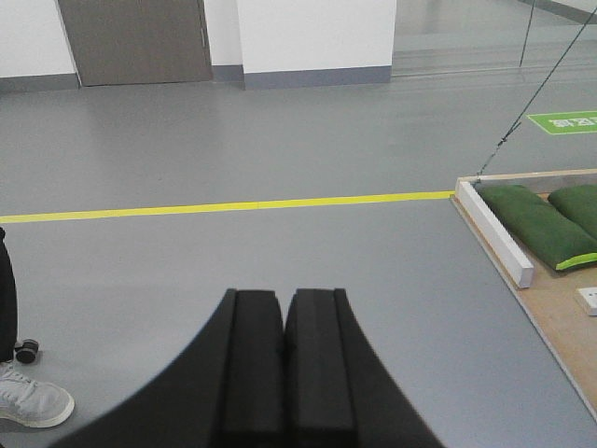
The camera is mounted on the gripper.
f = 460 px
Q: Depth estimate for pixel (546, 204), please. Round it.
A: 5 feet
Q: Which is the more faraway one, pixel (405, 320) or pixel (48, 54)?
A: pixel (48, 54)
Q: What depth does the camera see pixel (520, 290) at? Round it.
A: 4 feet
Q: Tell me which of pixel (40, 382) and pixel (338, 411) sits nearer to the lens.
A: pixel (338, 411)
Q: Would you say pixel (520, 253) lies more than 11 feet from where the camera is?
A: no
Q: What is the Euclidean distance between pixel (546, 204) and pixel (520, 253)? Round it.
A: 1 foot
